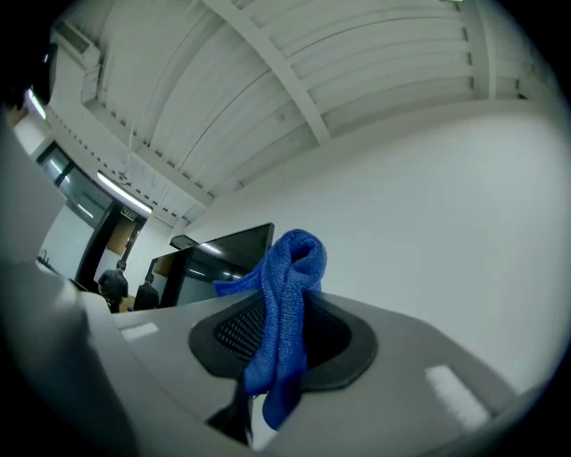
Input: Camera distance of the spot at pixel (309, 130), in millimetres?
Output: 1053
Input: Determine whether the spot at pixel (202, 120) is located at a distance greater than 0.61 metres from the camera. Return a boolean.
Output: True
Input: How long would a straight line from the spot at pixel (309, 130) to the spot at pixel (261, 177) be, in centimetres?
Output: 63.2
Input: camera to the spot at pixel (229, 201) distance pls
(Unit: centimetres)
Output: 151.7
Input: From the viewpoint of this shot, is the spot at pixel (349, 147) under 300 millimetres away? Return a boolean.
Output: False
